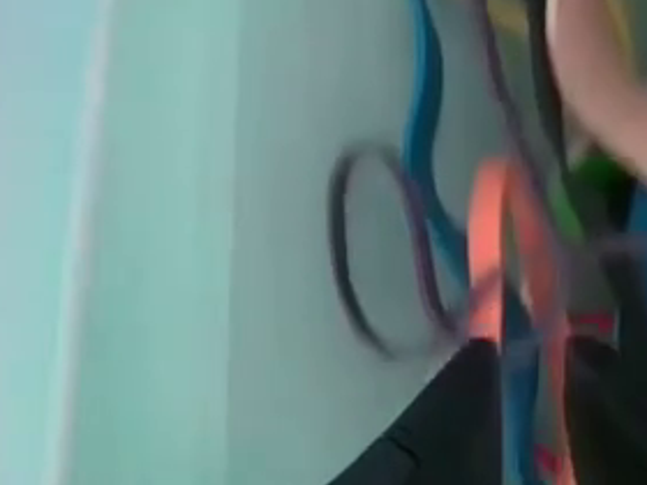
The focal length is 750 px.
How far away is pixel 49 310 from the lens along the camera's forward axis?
16.3 cm

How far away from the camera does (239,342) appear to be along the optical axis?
16.0 cm

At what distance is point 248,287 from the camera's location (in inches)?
6.27

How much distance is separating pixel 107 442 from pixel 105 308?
2.7 cm

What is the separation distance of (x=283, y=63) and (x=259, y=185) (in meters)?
0.03

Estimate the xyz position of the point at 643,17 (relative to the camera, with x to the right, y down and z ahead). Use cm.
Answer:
(5.4, -3.8, 11.8)

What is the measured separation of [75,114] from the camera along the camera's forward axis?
16.1 cm

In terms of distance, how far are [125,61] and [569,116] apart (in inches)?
3.58

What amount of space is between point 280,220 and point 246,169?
0.01m

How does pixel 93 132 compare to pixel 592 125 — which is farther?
pixel 93 132

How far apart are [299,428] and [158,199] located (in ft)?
0.18

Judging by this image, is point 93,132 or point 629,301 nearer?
point 629,301

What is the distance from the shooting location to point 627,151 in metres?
0.11

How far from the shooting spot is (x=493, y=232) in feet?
0.40

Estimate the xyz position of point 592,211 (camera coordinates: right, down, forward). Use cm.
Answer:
(4.5, -0.5, 12.0)

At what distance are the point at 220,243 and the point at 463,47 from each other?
0.06m

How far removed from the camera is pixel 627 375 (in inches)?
3.40

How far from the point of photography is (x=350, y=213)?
0.514 feet

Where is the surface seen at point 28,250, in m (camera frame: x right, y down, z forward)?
(-0.058, 0.002, 0.163)

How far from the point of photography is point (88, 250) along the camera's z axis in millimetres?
162
